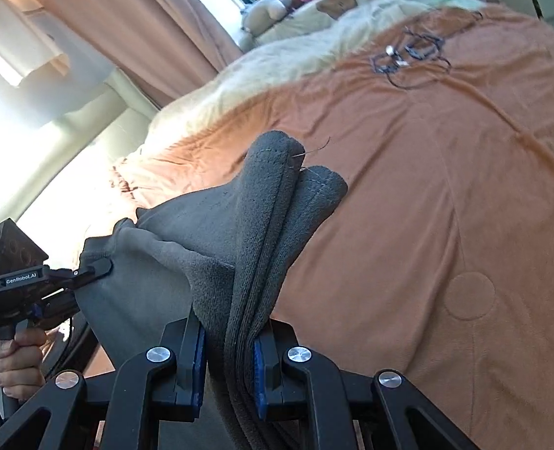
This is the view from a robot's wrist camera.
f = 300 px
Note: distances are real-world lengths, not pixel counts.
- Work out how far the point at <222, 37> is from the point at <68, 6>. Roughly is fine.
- Roughly 94 centimeters in a straight line.
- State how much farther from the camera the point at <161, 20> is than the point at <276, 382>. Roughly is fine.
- It's 121 centimeters farther away.
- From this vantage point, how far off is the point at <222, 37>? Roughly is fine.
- Estimated at 136 centimeters.
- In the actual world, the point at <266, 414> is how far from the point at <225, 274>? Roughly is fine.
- Close to 5 centimeters.
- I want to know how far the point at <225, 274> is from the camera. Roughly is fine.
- 10 centimeters, roughly.
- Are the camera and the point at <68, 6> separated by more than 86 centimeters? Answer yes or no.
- Yes
